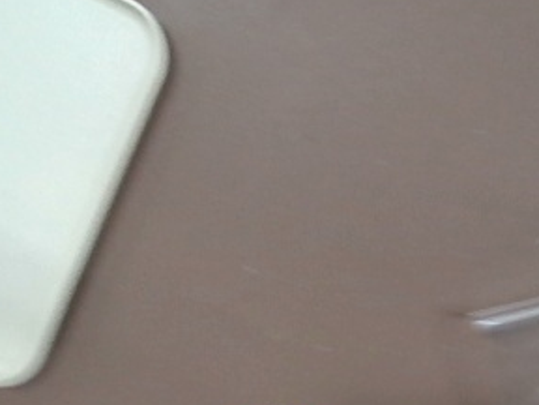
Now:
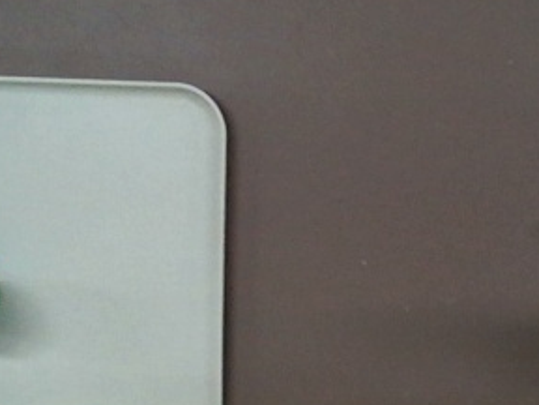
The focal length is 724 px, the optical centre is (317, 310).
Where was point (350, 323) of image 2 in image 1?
[211, 327]
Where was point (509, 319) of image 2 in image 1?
[373, 392]
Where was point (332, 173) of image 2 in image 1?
[255, 165]
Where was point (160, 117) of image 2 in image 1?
[102, 28]
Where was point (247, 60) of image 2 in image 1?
[217, 11]
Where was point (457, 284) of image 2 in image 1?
[336, 333]
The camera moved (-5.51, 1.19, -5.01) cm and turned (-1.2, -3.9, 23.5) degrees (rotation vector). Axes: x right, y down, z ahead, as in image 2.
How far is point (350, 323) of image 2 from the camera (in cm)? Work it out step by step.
Match in image 1: (211, 327)
Lens distortion: small
With the camera's turn undone = (211, 327) rotated by (1.2, 3.9, -23.5) degrees = (272, 343)
Parallax in x = 272 - 350 = -78 px
Pixels from centre = 272 - 317 = -45 px
Depth = (focal length * move right - pixels from centre * move ahead) / parallax = (724 * (-5.51) - (-45) * (-5.01)) / (-78) = (-3989.24 - 225.45) / (-78) = -4214.69 / (-78) = 54.0 cm
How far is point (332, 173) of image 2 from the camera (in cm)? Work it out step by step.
Match in image 1: (255, 165)
Lens distortion: small
With the camera's turn undone = (255, 165) rotated by (1.2, 3.9, -23.5) degrees = (247, 177)
Parallax in x = 247 - 332 = -85 px
Pixels from centre = 247 - 317 = -70 px
Depth = (focal length * move right - pixels from centre * move ahead) / parallax = (724 * (-5.51) - (-70) * (-5.01)) / (-85) = (-3989.24 - 350.7) / (-85) = -4339.94 / (-85) = 51.1 cm
